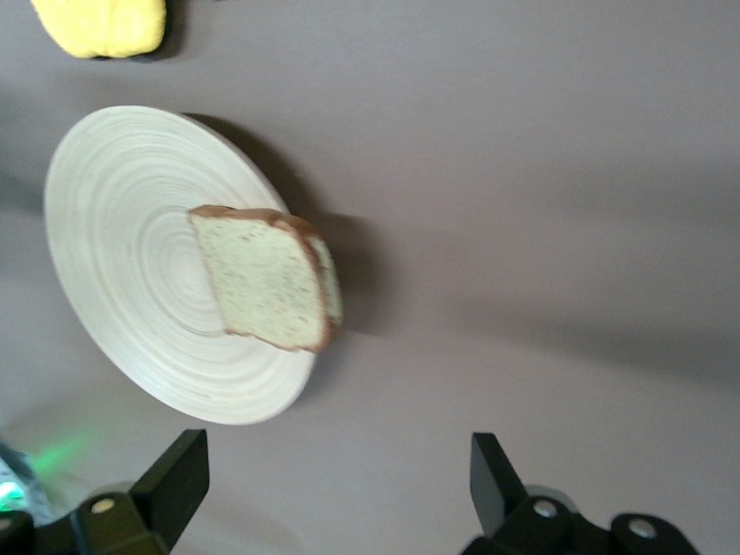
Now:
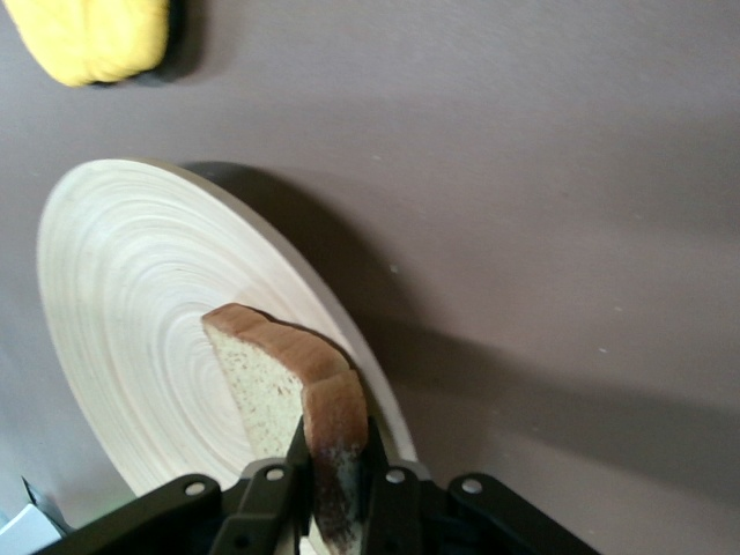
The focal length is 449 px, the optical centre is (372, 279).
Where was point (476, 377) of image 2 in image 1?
[343, 232]
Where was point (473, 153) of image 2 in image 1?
[335, 109]
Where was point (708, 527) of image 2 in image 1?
[447, 292]
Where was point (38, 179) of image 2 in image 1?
[29, 125]
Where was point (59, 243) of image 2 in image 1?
[67, 167]
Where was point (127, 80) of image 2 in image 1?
[127, 57]
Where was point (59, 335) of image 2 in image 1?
[54, 241]
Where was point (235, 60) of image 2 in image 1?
[204, 52]
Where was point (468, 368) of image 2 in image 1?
[338, 227]
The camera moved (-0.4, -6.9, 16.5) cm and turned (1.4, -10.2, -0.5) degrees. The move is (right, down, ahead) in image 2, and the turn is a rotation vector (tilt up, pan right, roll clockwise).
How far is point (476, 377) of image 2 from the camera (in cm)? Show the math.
In image 1: (343, 232)
Lens distortion: small
With the camera's turn undone = (343, 232) rotated by (-1.4, 10.2, 0.5) degrees = (424, 243)
Shift in y = 243 - 377 = -134 px
Pixels from centre = 243 - 279 = -36 px
Depth = (focal length * move down - pixels from centre * move ahead) / shift = (449 * (-6.9) - (-36) * 16.5) / (-134) = (-3098.1 - (-594)) / (-134) = -2504.1 / (-134) = 18.7 cm
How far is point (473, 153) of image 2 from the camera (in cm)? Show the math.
In image 1: (335, 109)
Lens distortion: small
With the camera's turn undone = (335, 109) rotated by (-1.4, 10.2, 0.5) degrees = (417, 121)
Shift in x = 417 - 473 = -56 px
Pixels from centre = 417 - 372 = 45 px
Depth = (focal length * move right - pixels from centre * move ahead) / shift = (449 * (-0.4) - 45 * 16.5) / (-56) = (-179.6 - 742.5) / (-56) = -922.1 / (-56) = 16.5 cm
